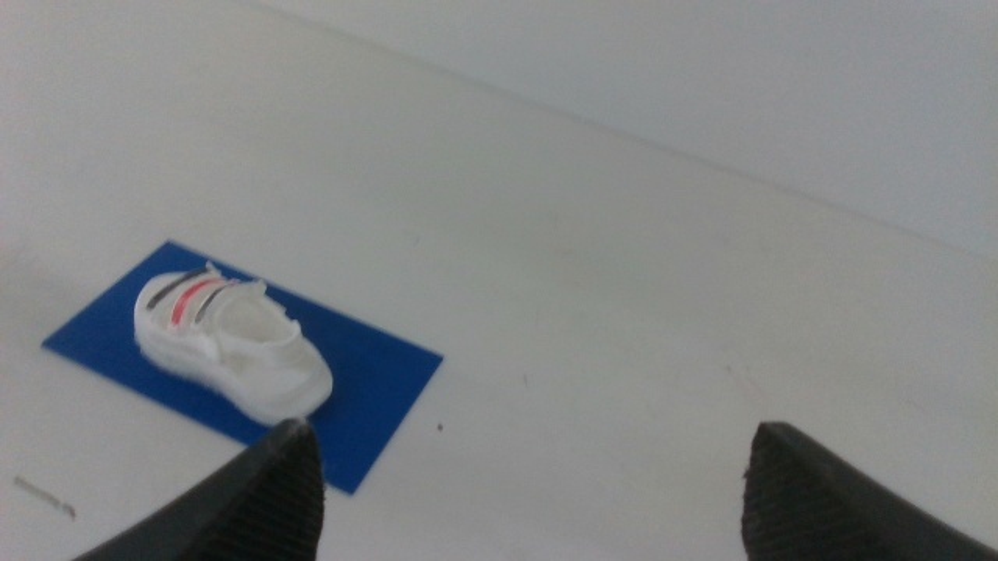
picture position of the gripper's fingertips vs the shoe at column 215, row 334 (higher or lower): Lower.
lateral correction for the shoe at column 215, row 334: Left.
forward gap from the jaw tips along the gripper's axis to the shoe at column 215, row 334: 22.0 centimeters.
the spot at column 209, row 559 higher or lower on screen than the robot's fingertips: Lower.
